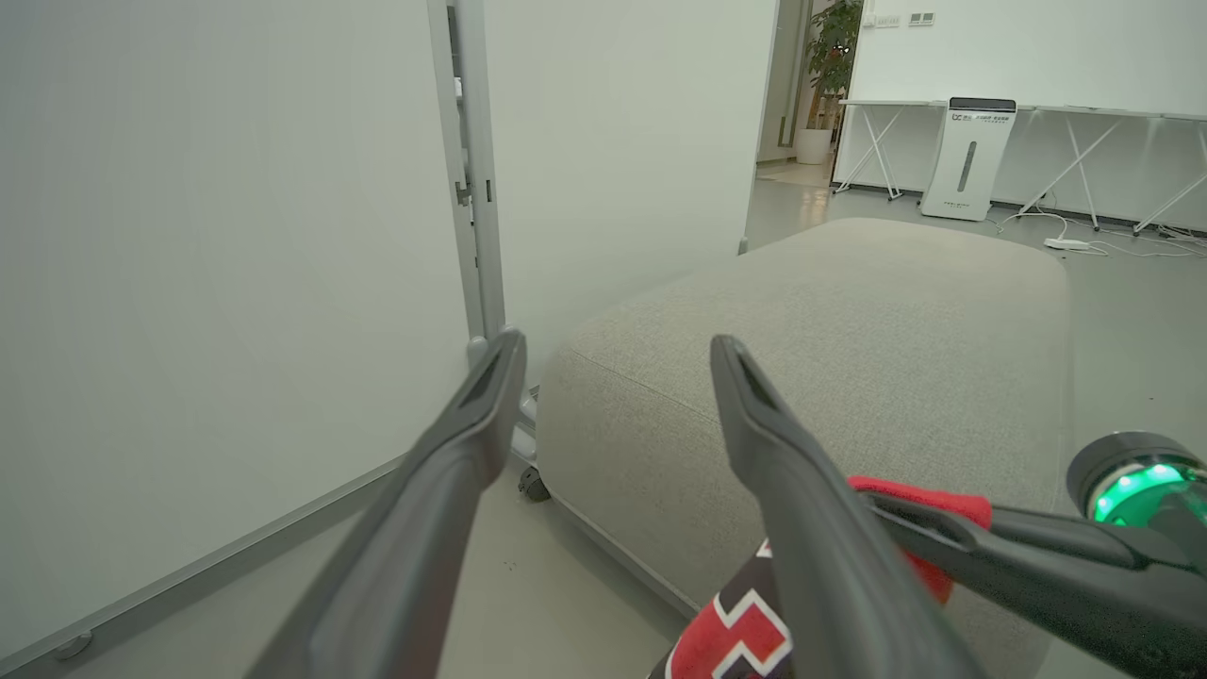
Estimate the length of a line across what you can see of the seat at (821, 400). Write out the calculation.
True size: about 71.7 cm
Edges: (541, 472), (1069, 337)
Size in pixels = sqrt((1069 - 541)^2 + (472 - 337)^2) = 545 px
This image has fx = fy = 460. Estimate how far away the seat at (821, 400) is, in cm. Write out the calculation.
Distance from the camera = focal length * true size / size in pixels = 460 * 71.7 / 545 = 60.5 cm
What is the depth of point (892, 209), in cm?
295.2
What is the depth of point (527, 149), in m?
0.753
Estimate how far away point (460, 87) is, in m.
0.654
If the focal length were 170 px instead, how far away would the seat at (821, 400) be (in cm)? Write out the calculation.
Distance from the camera = focal length * true size / size in pixels = 170 * 71.7 / 545 = 22.4 cm
